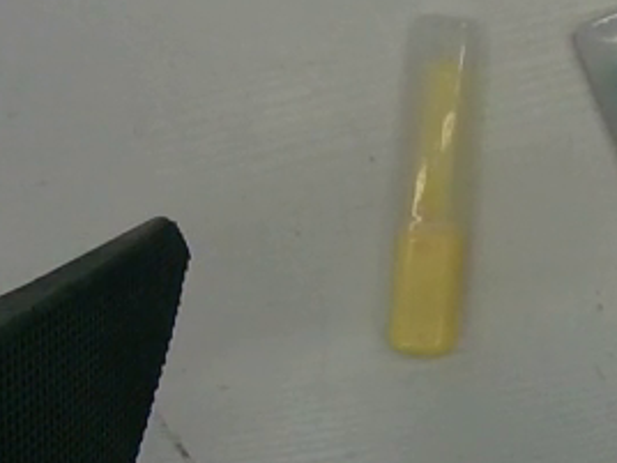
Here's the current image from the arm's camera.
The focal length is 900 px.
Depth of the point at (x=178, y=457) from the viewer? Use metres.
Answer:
0.343 metres, roughly.
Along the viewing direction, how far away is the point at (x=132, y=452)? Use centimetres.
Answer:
The point at (x=132, y=452) sits about 14.3 centimetres away.
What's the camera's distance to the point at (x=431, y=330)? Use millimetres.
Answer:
Close to 306 millimetres.
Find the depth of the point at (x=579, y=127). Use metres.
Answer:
About 0.307 metres.
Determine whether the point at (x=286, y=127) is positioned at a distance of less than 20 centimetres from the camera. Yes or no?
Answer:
No
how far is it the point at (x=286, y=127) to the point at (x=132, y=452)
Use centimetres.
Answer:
Best guess: 20.1 centimetres.
